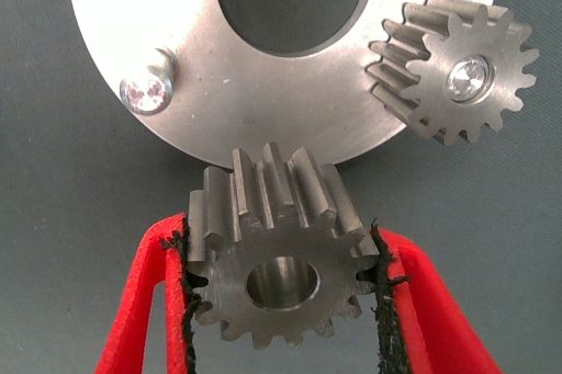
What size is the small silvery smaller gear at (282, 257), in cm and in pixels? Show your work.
Real size ≈ 4.4 cm
Edge pixels: (264, 149), (297, 343)
Size in pixels = sqrt((297 - 264)^2 + (343 - 149)^2) = 197 px
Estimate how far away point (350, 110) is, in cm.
15.7
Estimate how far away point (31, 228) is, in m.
0.17
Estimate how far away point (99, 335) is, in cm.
19.5
